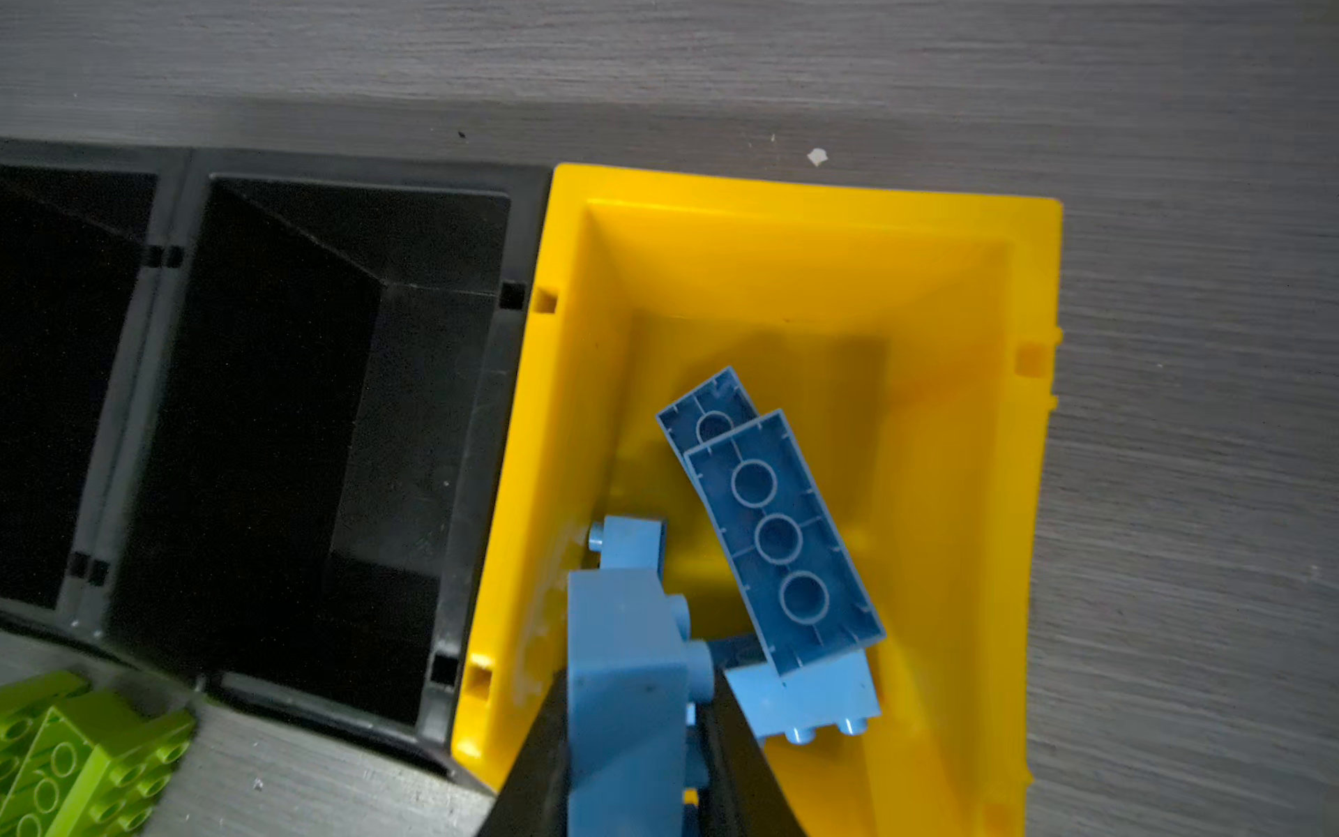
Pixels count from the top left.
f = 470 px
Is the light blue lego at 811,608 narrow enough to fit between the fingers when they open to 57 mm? Yes.
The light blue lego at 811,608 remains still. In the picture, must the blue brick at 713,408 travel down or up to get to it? Down.
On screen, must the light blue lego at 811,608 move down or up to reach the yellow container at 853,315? Up.
